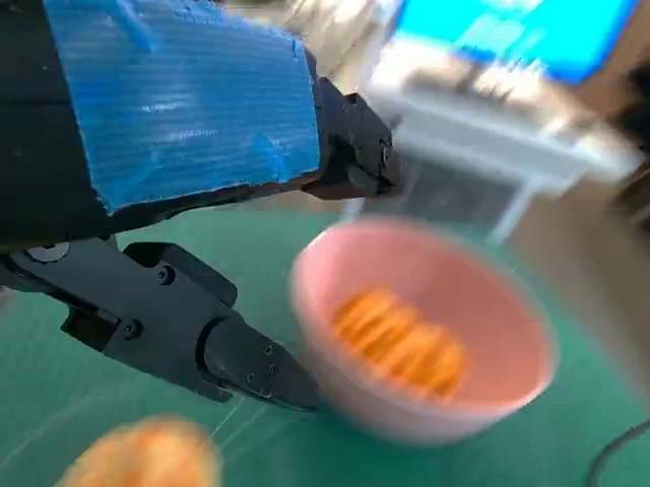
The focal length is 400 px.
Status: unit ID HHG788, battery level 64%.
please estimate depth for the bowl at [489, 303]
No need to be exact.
Approximately 0.35 m
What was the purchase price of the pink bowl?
The price of the bowl cannot be determined from the photo.
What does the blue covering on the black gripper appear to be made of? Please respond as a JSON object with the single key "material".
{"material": "adhesive tape"}
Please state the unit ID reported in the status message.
The reported unit ID is HHG788.
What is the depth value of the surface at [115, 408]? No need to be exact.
Approximately 0.27 m
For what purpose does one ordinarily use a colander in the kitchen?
A colander is ordinarily used to drain liquid from foods such as cooked pasta or washed vegetables.
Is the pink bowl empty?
No, it is not.
